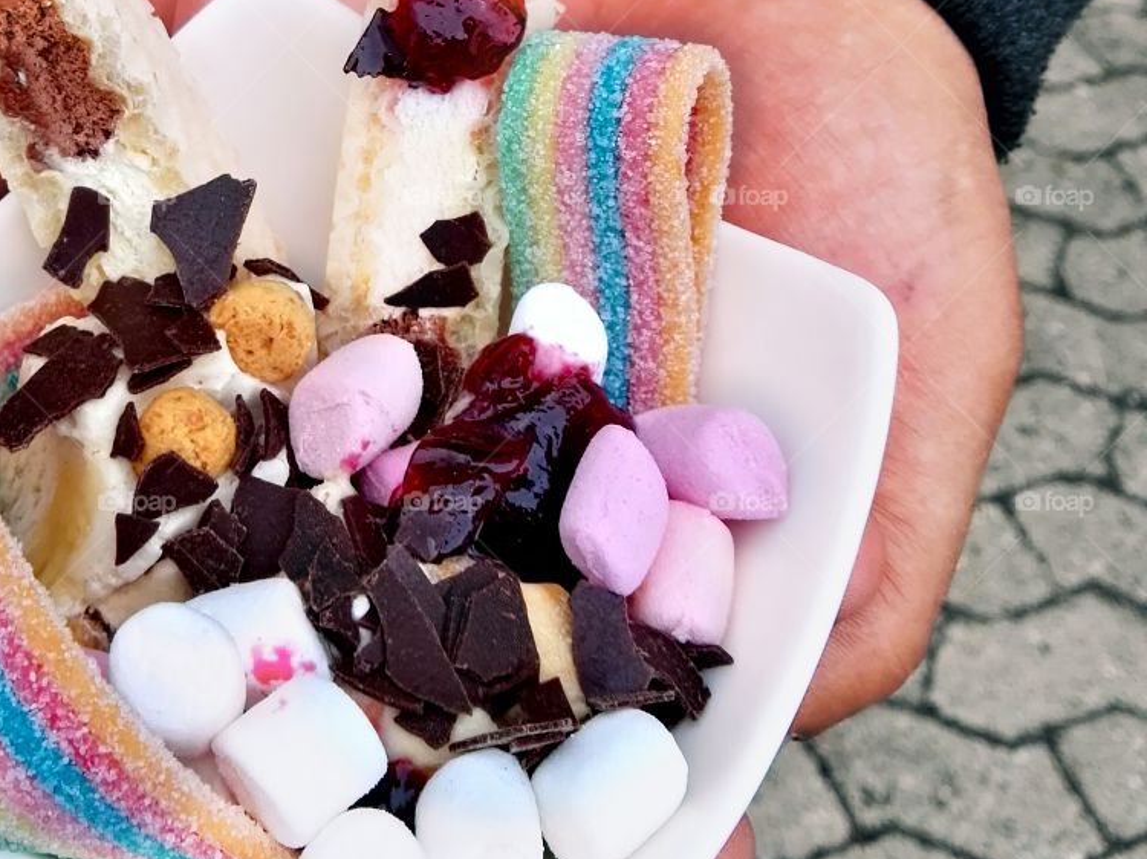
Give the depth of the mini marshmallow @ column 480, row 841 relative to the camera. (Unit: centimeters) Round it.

around 26 centimeters

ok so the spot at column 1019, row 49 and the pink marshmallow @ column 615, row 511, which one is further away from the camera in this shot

the spot at column 1019, row 49

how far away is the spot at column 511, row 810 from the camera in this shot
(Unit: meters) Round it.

around 0.26 meters

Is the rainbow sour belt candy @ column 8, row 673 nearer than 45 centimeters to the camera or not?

yes

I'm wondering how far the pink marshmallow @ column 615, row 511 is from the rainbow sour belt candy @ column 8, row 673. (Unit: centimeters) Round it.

around 8 centimeters

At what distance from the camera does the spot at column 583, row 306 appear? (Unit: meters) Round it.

around 0.30 meters

